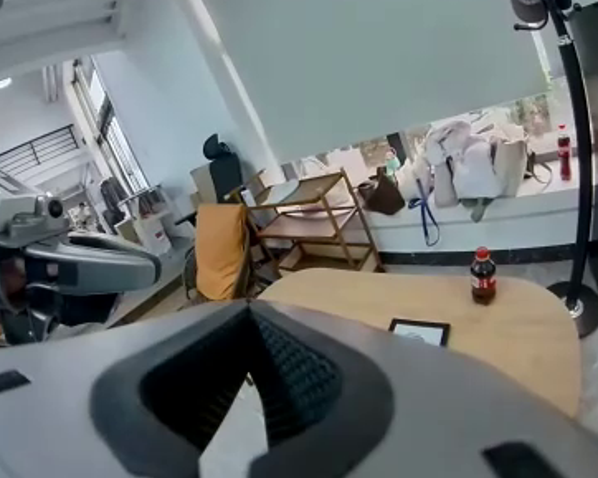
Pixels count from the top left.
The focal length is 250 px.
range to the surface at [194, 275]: 4.5 ft
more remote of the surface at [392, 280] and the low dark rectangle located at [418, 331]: The surface at [392, 280]
